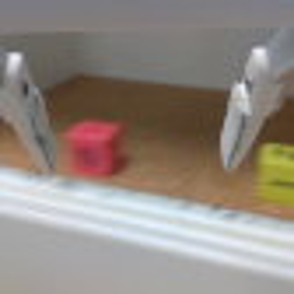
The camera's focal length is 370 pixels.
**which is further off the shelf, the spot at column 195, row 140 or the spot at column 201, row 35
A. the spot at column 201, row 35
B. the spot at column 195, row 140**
A

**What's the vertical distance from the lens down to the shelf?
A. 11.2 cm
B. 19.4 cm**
B

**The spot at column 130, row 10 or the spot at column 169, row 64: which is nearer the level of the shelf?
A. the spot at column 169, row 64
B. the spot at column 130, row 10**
A

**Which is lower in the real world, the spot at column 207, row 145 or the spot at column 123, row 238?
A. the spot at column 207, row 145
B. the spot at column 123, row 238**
A

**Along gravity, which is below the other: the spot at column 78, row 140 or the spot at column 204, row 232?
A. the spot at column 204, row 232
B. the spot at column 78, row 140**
B

